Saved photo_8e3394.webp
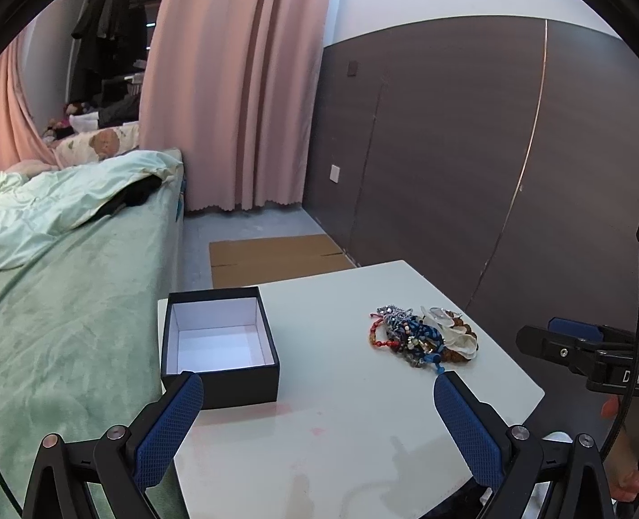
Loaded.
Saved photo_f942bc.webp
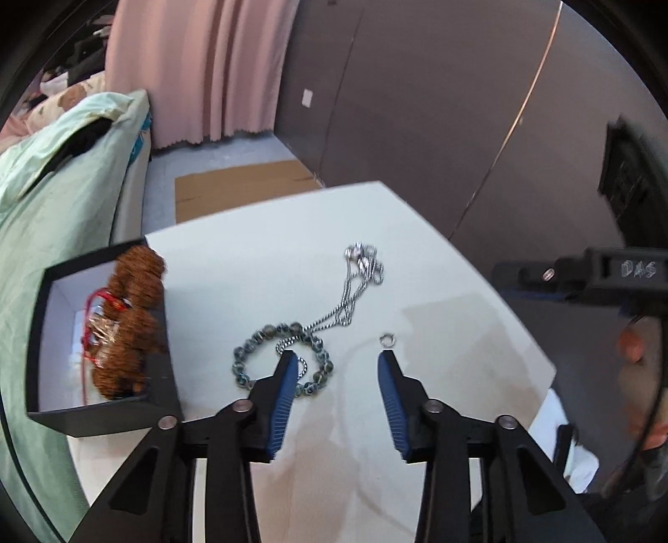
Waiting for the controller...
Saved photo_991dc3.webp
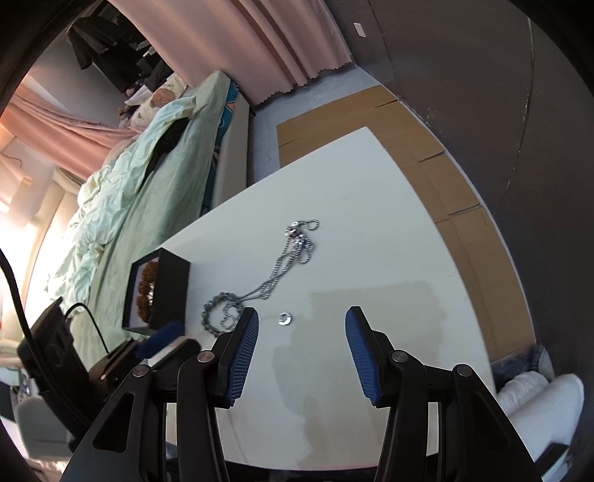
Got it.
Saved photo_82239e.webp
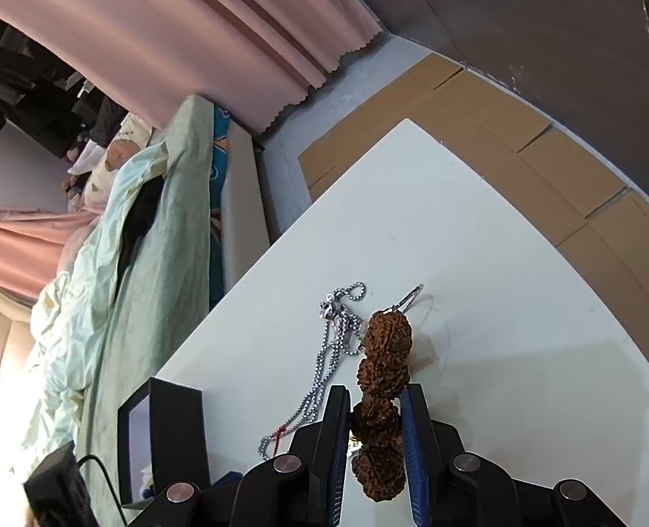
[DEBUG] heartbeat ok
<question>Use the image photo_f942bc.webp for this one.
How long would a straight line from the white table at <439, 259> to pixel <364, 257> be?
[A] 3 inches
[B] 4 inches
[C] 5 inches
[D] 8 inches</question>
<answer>[B]</answer>
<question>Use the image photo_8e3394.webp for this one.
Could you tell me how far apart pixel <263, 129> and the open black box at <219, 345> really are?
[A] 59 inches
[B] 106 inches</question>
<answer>[A]</answer>
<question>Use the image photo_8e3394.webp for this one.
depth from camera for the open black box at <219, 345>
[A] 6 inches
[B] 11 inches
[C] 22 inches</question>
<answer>[B]</answer>
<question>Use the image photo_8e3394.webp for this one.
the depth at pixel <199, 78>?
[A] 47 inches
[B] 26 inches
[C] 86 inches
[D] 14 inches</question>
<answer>[A]</answer>
